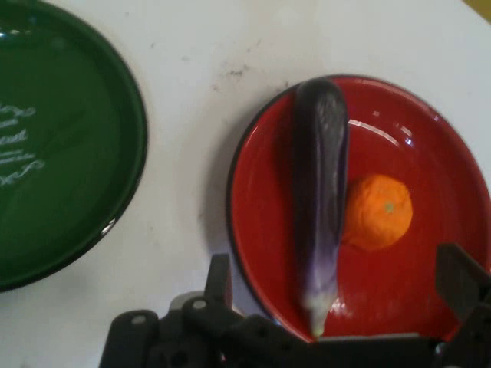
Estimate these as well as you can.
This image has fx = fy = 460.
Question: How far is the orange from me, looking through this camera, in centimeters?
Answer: 37.3 centimeters.

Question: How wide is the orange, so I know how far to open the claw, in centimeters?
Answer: 5.2 centimeters.

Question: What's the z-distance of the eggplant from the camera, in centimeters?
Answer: 36.4 centimeters.

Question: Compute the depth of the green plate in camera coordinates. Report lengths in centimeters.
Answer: 35.8 centimeters.

